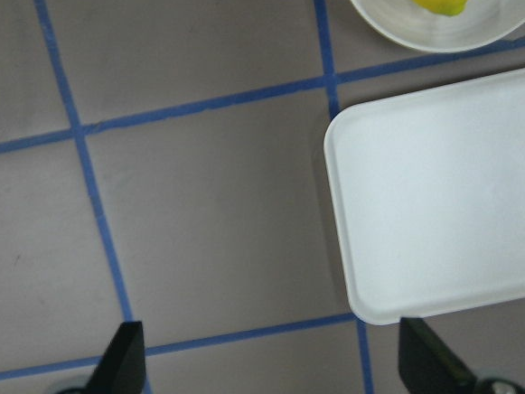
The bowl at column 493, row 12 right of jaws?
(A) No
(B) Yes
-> (B) Yes
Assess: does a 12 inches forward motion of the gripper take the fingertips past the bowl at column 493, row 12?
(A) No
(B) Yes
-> (B) Yes
